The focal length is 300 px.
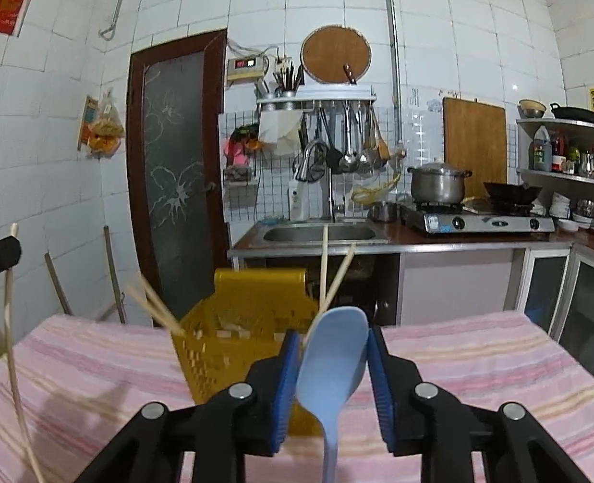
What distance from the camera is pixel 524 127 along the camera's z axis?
1.32 m

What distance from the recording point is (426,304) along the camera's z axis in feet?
3.54

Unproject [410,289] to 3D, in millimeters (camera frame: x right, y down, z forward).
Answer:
(429, 181, 1052)

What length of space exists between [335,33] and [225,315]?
1.57 m

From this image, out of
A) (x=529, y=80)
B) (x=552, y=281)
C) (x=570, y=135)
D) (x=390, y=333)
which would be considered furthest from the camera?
(x=529, y=80)

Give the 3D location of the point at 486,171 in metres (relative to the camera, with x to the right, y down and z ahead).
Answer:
(1.064, -0.421, 1.406)

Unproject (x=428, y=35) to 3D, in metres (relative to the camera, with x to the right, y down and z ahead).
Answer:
(0.708, -1.208, 1.277)

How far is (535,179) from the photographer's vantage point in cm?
136.7

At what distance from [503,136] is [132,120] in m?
2.22

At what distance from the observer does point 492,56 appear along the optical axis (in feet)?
4.13

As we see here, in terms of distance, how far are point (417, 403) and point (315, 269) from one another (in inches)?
40.73

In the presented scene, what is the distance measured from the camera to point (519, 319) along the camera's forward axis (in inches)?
16.03

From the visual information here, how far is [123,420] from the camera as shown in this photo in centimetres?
27.8

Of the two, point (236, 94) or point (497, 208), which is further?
point (236, 94)

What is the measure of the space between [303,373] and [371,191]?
1.43 meters

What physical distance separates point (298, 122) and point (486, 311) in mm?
1254

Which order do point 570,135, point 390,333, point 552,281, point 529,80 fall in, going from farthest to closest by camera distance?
point 529,80 → point 570,135 → point 552,281 → point 390,333

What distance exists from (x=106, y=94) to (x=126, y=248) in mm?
1022

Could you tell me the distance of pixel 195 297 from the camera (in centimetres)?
177.5

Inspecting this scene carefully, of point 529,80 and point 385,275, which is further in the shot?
point 529,80

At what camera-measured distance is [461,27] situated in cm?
123.5

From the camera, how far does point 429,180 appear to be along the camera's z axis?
111.9cm

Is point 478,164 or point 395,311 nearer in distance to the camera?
point 395,311
